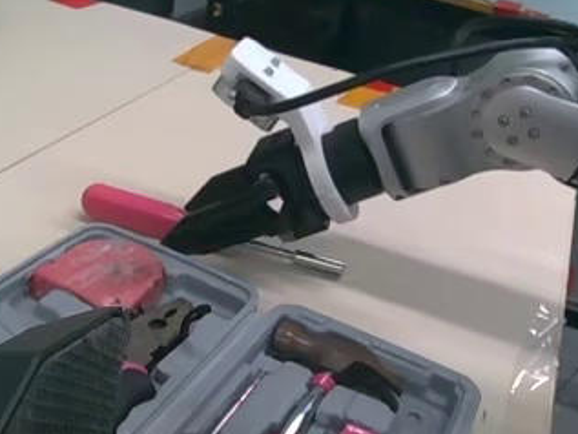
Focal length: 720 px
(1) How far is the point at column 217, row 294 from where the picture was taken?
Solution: 15.5in
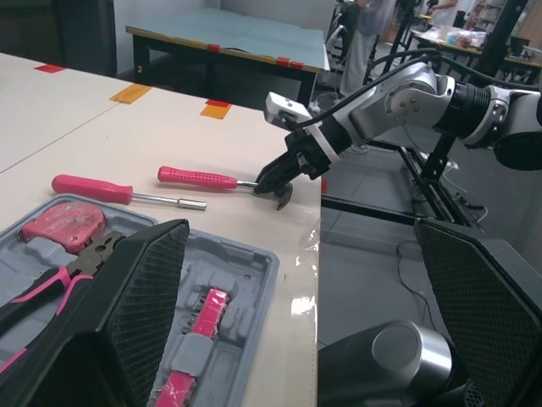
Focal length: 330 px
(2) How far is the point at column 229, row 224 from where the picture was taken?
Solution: 15.0in
